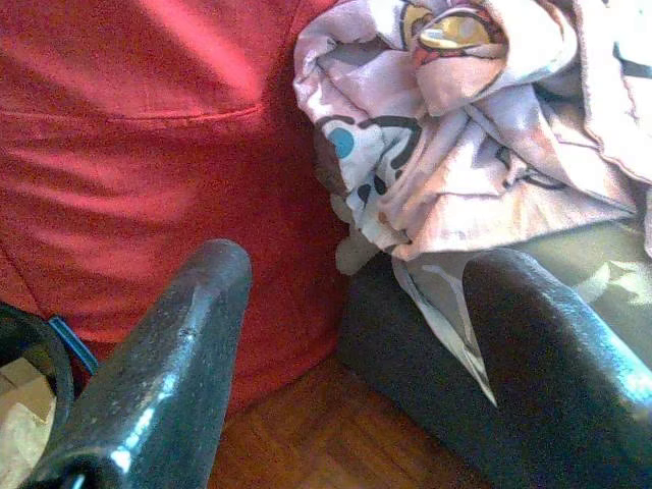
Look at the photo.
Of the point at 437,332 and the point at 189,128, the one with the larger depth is the point at 437,332.
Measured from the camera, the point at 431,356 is 46 centimetres away.
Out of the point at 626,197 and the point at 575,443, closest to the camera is the point at 575,443.
